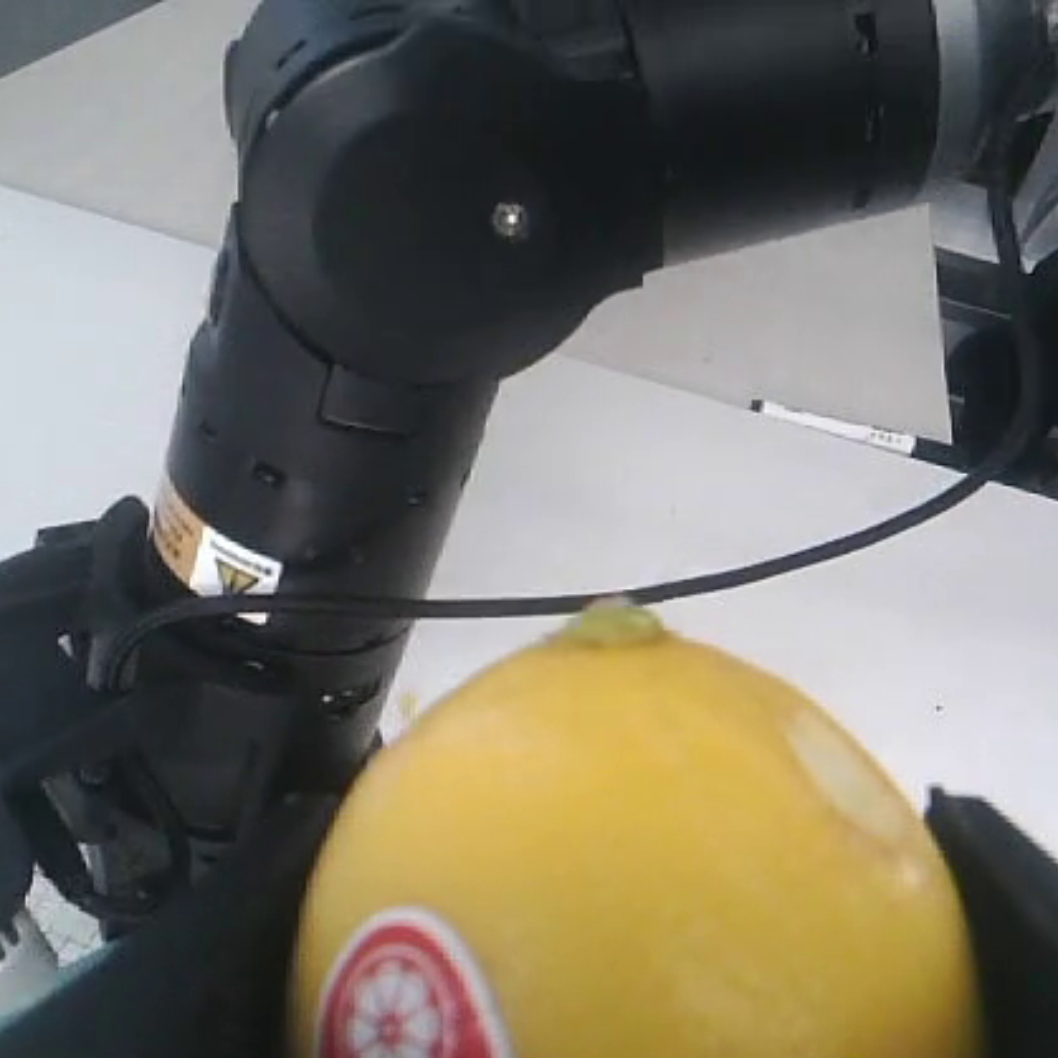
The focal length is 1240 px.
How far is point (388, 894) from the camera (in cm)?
8.6
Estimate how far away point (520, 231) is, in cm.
20.9
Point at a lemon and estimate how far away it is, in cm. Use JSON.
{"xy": [646, 937], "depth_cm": 8.0}
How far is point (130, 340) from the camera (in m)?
0.617
